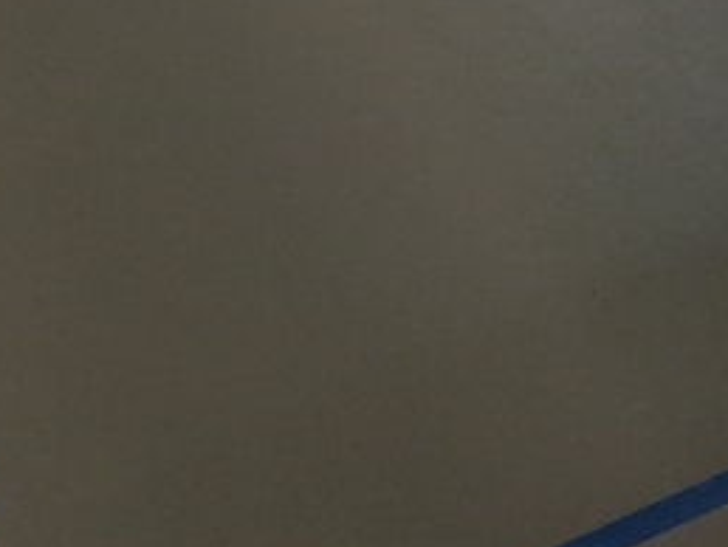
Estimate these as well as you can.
What depth would a depth sensor at the camera report for point (190,376)? No need to be exact.
Answer:
Somewhere near 48 centimetres.
Let me know the depth of point (314,511). No need to be exact.
Answer:
Its depth is about 45 centimetres.
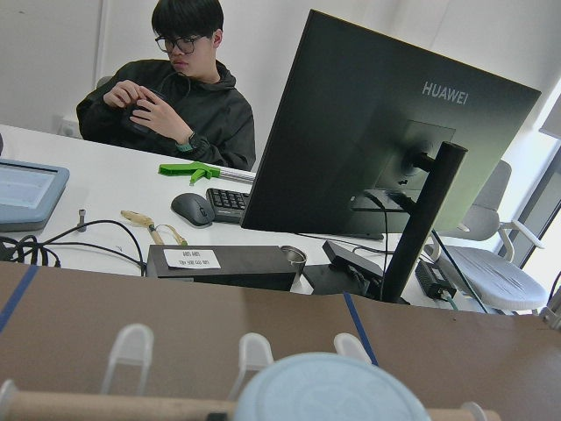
What depth would a depth sensor at the camera report for point (500,20)? No need to be exact.
Answer:
Somewhere near 170 centimetres.
Let me know the depth of point (79,14). No need to be exact.
Answer:
Its depth is about 197 centimetres.
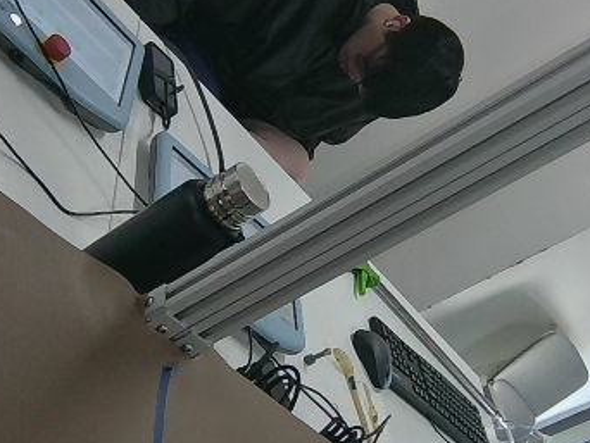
What depth would a depth sensor at the camera report for point (99,216)? No need to be exact.
Answer:
Somewhere near 89 centimetres.
Let me know the depth of point (18,214). No need to be exact.
Answer:
Its depth is about 61 centimetres.
